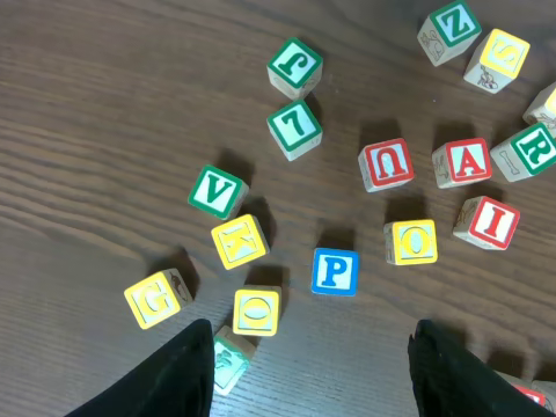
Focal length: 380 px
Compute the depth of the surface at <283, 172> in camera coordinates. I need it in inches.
About 11.5 in
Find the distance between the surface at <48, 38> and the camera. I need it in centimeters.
About 31.6 cm
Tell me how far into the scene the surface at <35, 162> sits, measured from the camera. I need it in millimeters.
About 307 mm
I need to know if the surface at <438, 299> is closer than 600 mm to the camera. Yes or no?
Yes
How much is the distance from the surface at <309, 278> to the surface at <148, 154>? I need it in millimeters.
About 157 mm
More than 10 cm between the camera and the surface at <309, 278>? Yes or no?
Yes
